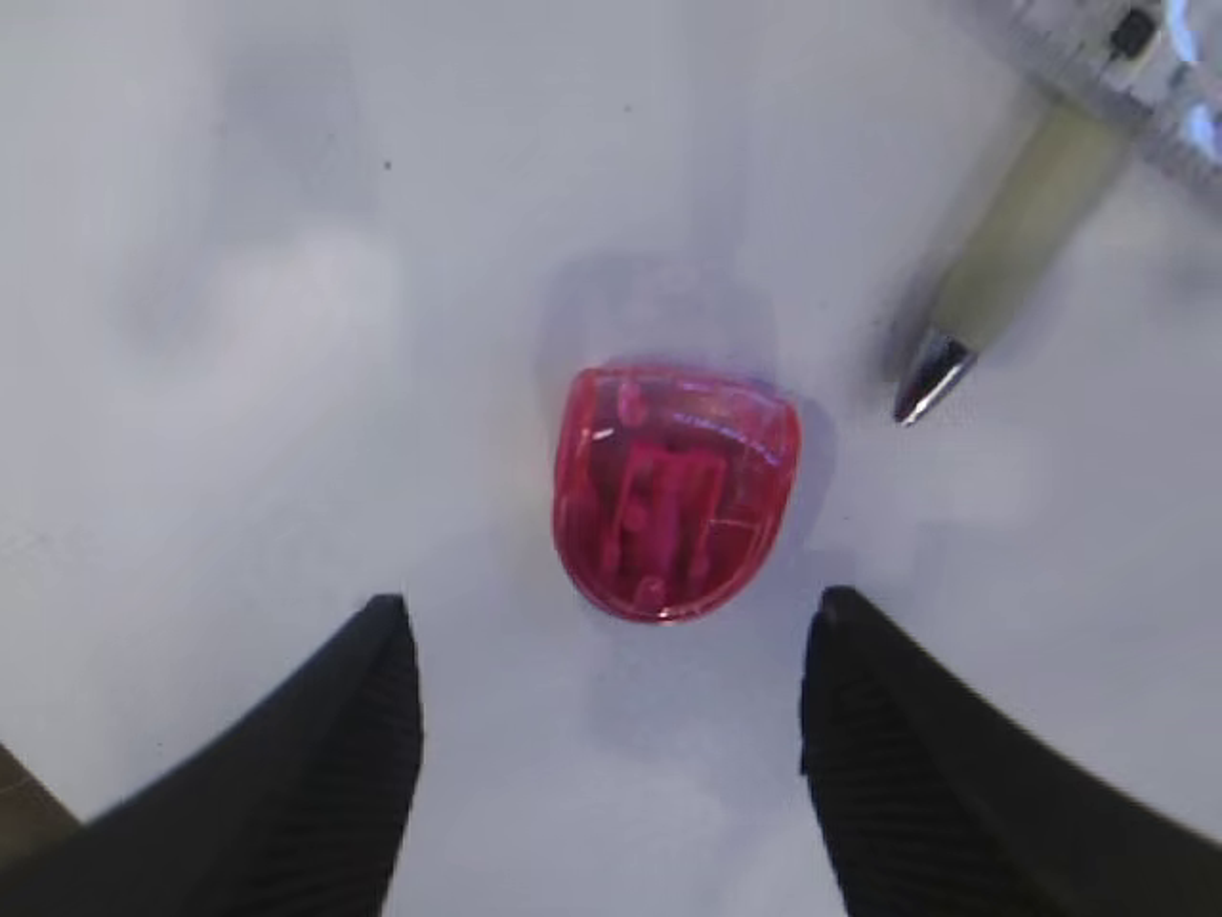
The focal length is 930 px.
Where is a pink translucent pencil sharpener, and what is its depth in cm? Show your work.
Position in the image: (674, 491)
Edges: (554, 477), (786, 512)
Size in the image = √((786 − 554)² + (512 − 477)²) = 235 px
Physical size ≈ 3.7 cm
Depth = focal length × physical size / size in the image = 930 × 3.7 / 235 = 14.6 cm
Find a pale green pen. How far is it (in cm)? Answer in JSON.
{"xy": [993, 268], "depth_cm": 14.1}
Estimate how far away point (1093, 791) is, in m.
0.075
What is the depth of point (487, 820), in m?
0.196
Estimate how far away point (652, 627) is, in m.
0.177
